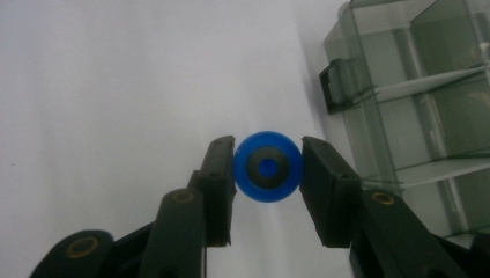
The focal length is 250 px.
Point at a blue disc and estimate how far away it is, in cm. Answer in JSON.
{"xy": [264, 140], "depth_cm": 8.5}
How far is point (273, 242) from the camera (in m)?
0.152
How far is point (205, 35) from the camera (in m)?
0.163
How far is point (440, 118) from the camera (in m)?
0.163
